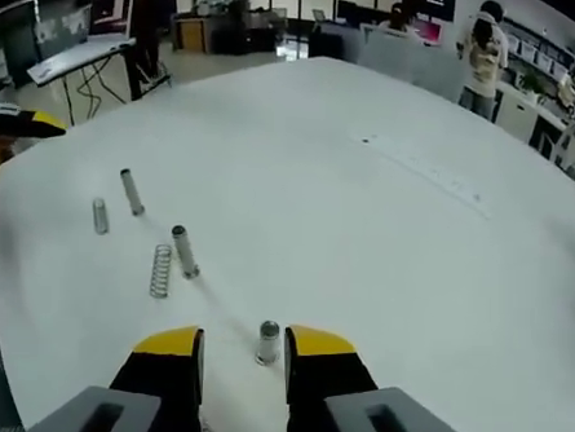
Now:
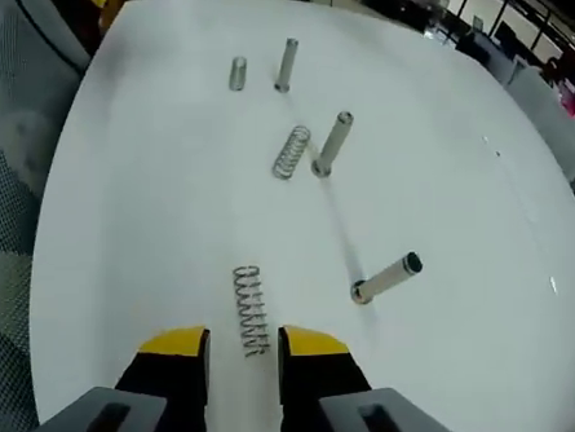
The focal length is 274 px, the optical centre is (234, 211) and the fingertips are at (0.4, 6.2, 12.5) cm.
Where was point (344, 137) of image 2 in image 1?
[188, 245]
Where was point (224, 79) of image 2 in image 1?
[90, 227]
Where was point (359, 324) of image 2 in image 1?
[274, 379]
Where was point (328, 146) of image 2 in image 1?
[182, 256]
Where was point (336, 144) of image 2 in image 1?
[186, 252]
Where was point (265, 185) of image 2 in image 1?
[149, 309]
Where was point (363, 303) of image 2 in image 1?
[270, 361]
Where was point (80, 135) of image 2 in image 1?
[12, 324]
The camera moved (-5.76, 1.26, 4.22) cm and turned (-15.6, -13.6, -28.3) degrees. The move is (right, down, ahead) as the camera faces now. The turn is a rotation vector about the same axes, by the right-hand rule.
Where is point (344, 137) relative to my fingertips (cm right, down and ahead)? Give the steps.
Same point in image 1: (188, 245)
Lens distortion: too large to triangulate
Depth ≈ 17.5 cm
Right of the camera ≈ 7.7 cm
Down from the camera ≈ -5.1 cm
Offset = (right, down, depth) - fingertips = (7.7, -5.1, 17.5) - (0.4, 6.2, 12.5) = (7.3, -11.3, 5.0) cm
Between the fingers? no
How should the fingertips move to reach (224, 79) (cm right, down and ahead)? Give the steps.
Same point in image 1: (90, 227)
Lens distortion: too large to triangulate
Depth ≈ 26.7 cm
Right of the camera ≈ -1.0 cm
Down from the camera ≈ -14.0 cm
Offset = (right, down, depth) - fingertips = (-1.0, -14.0, 26.7) - (0.4, 6.2, 12.5) = (-1.4, -20.2, 14.2) cm
Between the fingers? no
